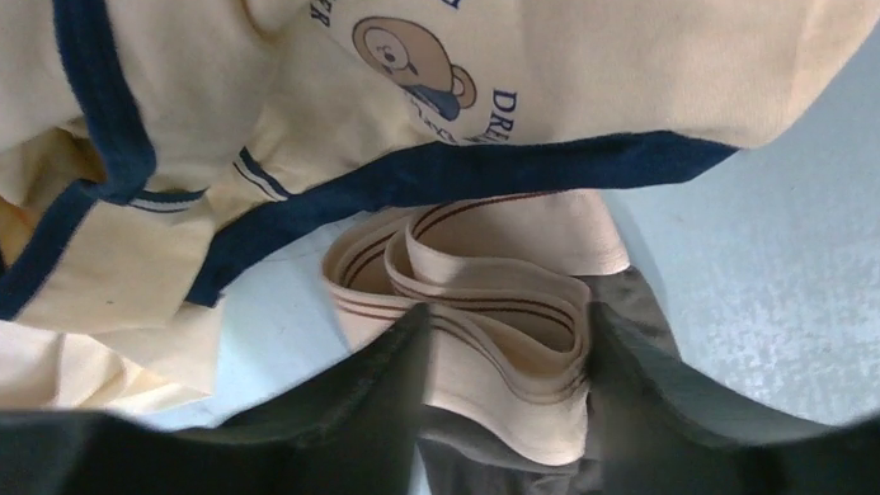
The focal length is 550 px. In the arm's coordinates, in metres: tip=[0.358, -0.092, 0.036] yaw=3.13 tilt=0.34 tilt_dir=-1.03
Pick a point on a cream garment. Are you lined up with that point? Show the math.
Cream garment: pixel (476, 257)
Going straight down, the gripper lands at: (509, 315)
Offset right in the picture ~ -0.009 m
Offset up in the picture ~ 0.017 m
Picture right, in the arm's axes = (cos(yaw), sin(yaw)) = (cos(3.13), sin(3.13)) = (-1.000, 0.012)
Picture up, in the arm's axes = (-sin(yaw), cos(yaw)) = (-0.012, -1.000)
Move = offset right * picture right + offset up * picture up = -0.009 * (-1.000, 0.012) + 0.017 * (-0.012, -1.000) = (0.009, -0.017) m
Goal = tip + move = (0.358, -0.092) + (0.009, -0.017) = (0.367, -0.109) m
Length of the move = sqrt(0.009**2 + (-0.017)**2) = 0.019 m
Lined up (within 0.02 m)? 0.019 < 0.02, so yes
